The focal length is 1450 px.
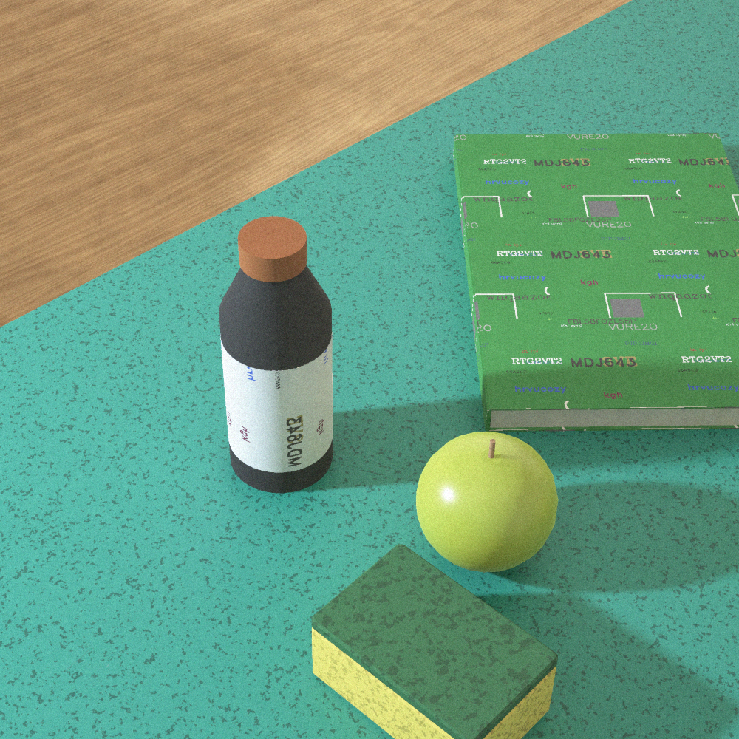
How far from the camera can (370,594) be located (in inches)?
24.21

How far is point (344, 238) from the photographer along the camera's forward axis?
855 millimetres

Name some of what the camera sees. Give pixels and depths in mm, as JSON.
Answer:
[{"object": "book", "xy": [601, 279], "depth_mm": 804}]

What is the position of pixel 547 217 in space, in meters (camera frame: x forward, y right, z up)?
(0.845, 0.104, 0.088)

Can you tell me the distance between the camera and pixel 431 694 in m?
0.579

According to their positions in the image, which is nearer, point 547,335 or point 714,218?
point 547,335

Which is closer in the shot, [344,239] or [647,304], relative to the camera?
[647,304]

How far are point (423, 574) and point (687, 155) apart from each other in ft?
1.272

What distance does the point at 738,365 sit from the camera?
75.5 cm

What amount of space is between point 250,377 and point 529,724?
196 millimetres

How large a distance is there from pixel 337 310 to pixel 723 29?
0.410m

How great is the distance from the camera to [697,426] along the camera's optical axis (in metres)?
0.744

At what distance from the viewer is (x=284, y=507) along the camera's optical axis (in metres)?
0.702

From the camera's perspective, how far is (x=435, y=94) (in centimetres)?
223.8

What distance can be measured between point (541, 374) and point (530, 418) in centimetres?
2.6

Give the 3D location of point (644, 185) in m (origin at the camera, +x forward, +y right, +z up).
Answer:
(0.869, 0.164, 0.110)

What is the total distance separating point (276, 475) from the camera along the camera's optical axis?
0.700 metres
